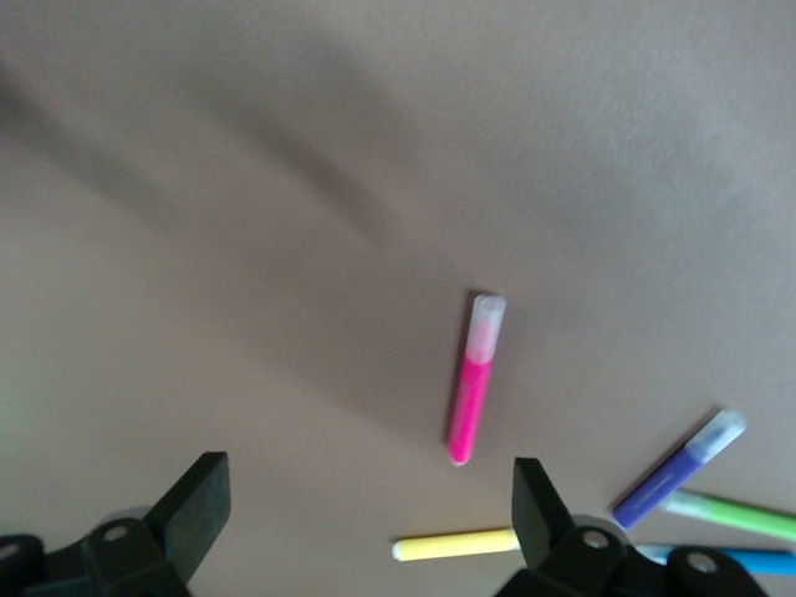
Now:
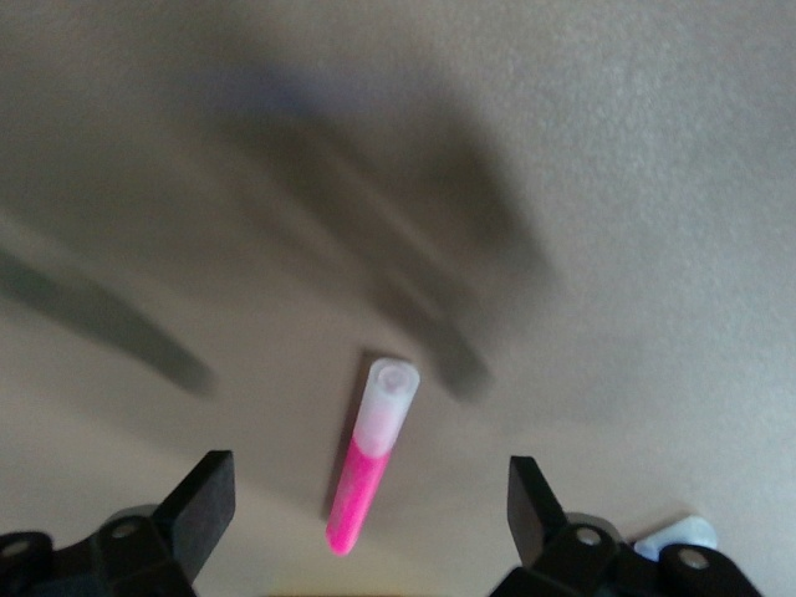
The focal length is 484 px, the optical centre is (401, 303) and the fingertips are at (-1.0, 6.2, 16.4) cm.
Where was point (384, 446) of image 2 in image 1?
[487, 353]
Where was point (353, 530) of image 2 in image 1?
[469, 436]
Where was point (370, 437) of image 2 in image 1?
[477, 348]
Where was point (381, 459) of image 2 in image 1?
[486, 364]
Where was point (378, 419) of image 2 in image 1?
[483, 333]
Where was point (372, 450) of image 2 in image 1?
[480, 359]
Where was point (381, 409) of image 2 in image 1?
[484, 324]
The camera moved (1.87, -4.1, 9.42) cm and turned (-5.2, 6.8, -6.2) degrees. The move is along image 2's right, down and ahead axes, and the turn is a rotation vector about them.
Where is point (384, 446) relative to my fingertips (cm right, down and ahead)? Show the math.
Same point in image 1: (487, 353)
Lens distortion: small
Without the rotation = (487, 353) rotated by (5.2, -6.8, 6.2) degrees = (425, 314)
Parallax in y = 314 - 446 = -132 px
Pixels from centre = 314 - 303 = 11 px
Depth = (focal length · move down - pixels from centre · move ahead) / parallax = (484 · (-4.1) - 11 · 9.42) / (-132) = (-1984.4 - 103.62) / (-132) = -2088.02 / (-132) = 15.8 cm
Right of the camera = (x - centre x) · depth / focal length = (384 - 401) · 15.8 / 484 = -0.6 cm
Down from the camera = (y - centre y) · depth / focal length = (446 - 303) · 15.8 / 484 = 4.7 cm
From the fingertips = (right, down, depth) - fingertips = (-0.6, 4.7, 15.8) - (-1.0, 6.2, 16.4) = (0.4, -1.5, -0.6) cm
Would the fingertips close on that exact spot? maybe
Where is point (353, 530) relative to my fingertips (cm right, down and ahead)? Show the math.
Same point in image 1: (469, 436)
Lens distortion: small
Without the rotation = (469, 436) rotated by (5.2, -6.8, 6.2) degrees = (398, 392)
Parallax in y = 392 - 530 = -138 px
Pixels from centre = 392 - 303 = 89 px
Depth = (focal length · move down - pixels from centre · move ahead) / parallax = (484 · (-4.1) - 89 · 9.42) / (-138) = (-1984.4 - 838.38) / (-138) = -2822.78 / (-138) = 20.5 cm
Right of the camera = (x - centre x) · depth / focal length = (353 - 401) · 20.5 / 484 = -2.0 cm
Down from the camera = (y - centre y) · depth / focal length = (530 - 303) · 20.5 / 484 = 9.6 cm
From the fingertips = (right, down, depth) - fingertips = (-2.0, 9.6, 20.5) - (-1.0, 6.2, 16.4) = (-1.0, 3.4, 4.1) cm
Would the fingertips close on that exact spot? no
